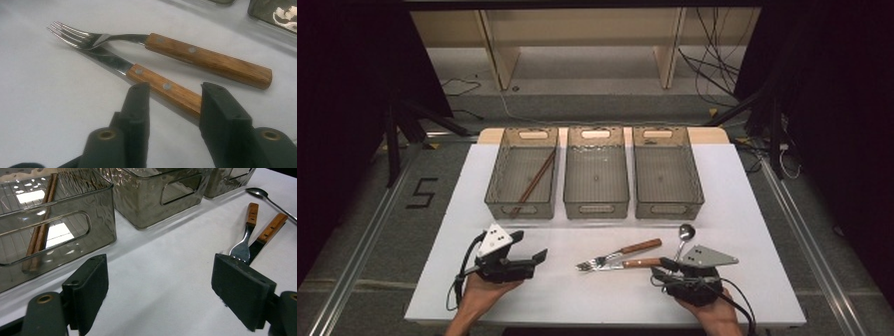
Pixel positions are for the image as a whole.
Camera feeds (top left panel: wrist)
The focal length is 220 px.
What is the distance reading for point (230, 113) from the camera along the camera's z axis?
74 millimetres

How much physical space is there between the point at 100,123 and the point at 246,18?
168 millimetres

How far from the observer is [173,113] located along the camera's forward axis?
0.516 feet

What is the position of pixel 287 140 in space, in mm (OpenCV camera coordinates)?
(42, 17, 64)

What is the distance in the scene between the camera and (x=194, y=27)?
0.694 feet

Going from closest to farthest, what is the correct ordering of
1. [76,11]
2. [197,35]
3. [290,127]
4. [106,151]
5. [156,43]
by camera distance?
1. [106,151]
2. [290,127]
3. [156,43]
4. [197,35]
5. [76,11]

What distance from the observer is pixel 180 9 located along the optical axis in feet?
0.762

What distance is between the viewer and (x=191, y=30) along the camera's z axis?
20.9 centimetres

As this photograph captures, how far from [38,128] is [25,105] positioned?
0.028 metres

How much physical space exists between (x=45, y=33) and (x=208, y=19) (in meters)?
0.172

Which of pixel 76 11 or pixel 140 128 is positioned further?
pixel 76 11

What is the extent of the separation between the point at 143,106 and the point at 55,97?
123 mm

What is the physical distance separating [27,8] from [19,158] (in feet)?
0.649

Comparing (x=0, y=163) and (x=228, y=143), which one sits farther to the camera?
(x=0, y=163)

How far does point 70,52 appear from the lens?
21.2 cm

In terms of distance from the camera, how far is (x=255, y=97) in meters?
0.156

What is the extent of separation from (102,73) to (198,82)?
82 millimetres

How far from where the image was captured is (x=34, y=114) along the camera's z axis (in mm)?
172

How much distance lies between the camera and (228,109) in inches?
3.01

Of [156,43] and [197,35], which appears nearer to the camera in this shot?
[156,43]

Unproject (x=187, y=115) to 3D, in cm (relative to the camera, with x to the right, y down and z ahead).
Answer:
(2.8, 2.3, 15.5)

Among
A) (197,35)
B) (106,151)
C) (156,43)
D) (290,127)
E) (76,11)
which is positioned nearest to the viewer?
(106,151)

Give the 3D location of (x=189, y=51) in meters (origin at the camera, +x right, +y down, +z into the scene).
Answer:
(0.032, -0.025, 0.167)
